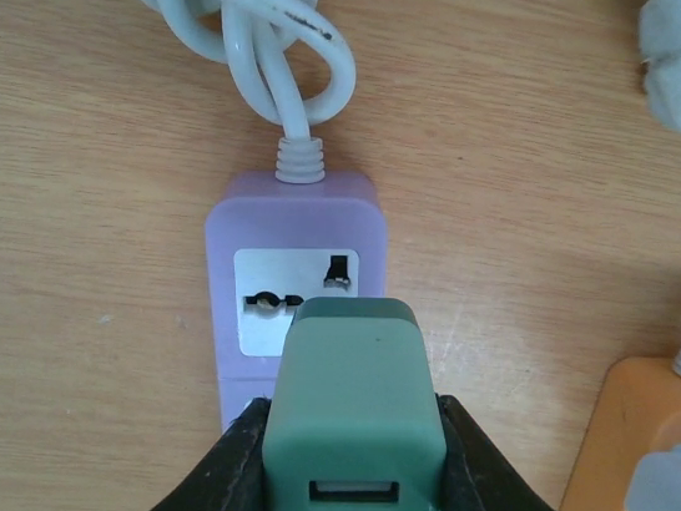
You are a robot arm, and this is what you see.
Input: Does the green plug near (353,443) appear closer to the camera than the purple power strip near (293,268) in this picture?
Output: yes
Input: Does point (59,303) appear closer to the camera than point (372,429) in this picture?
Output: no
Input: Does point (354,509) appear closer to the camera than point (294,40) in this picture?
Output: yes
Input: Does point (389,254) appear closer to the camera than point (173,21) in this picture?
Output: no
Input: what is distance between the green plug near (353,443) and the purple power strip near (293,268)
A rough figure will do. Answer in a sentence.
Output: Going straight from the green plug near (353,443) to the purple power strip near (293,268) covers 0.07 m.
Input: Can you measure point (59,303) to point (354,509)? A rough figure will do. Answer in a sentence.
Output: The vector from point (59,303) to point (354,509) has a length of 0.14 m.
Input: Could you check if point (5,327) is closer to the camera than 0.1 m?
Output: no
